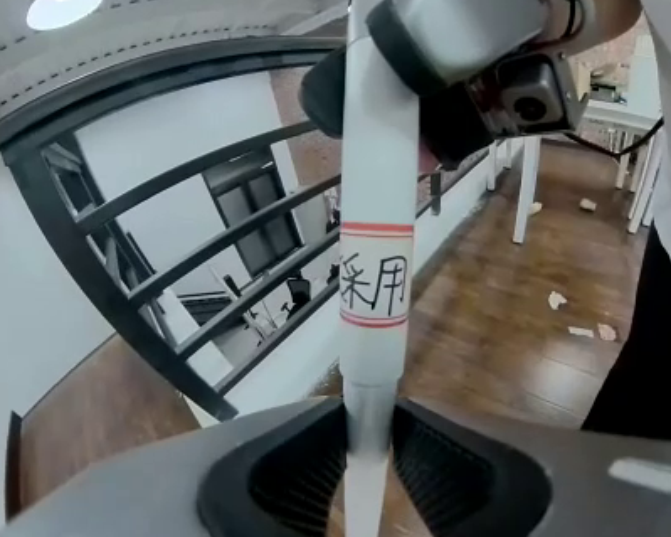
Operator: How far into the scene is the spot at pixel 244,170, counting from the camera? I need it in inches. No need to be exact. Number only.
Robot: 242
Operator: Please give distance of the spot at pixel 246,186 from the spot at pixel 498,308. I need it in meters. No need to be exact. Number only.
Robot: 6.66
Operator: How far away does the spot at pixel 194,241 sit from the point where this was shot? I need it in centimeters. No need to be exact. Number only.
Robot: 545
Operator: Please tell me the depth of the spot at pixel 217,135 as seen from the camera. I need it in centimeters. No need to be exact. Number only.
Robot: 521
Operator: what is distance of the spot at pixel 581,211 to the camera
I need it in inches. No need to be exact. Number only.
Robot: 51
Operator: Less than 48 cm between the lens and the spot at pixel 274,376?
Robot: No.
